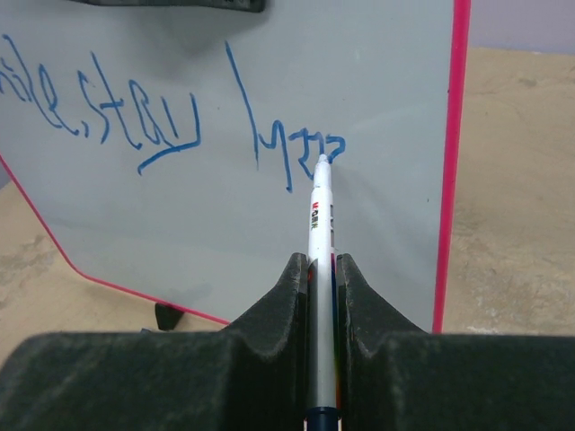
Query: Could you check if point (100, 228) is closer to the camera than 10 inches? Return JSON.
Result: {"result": false}
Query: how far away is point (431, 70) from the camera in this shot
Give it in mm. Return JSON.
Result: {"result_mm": 159}
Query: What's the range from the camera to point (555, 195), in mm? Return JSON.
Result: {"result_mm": 367}
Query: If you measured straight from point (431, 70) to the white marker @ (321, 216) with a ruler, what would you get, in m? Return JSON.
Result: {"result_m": 0.078}
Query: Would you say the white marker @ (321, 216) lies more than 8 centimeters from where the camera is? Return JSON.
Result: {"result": true}
